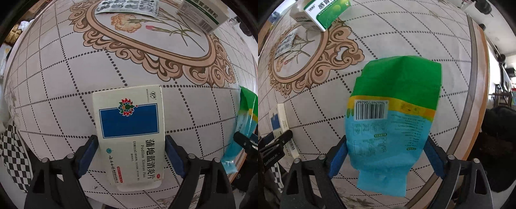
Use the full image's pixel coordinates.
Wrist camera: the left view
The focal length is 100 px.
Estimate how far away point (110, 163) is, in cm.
10.0
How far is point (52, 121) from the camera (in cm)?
11.4
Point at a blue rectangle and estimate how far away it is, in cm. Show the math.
Position in the image: (130, 128)
Endpoints: (100, 124), (158, 118)
Apparent size = √((158 - 100)² + (124 - 118)²) = 58 px
Real size ≈ 5.6 cm
Depth = focal length × real size / apparent size = 100 × 5.6 / 58 = 9.7 cm
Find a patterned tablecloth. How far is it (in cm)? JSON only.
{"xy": [64, 83], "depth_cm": 11.1}
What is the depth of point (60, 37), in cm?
10.9
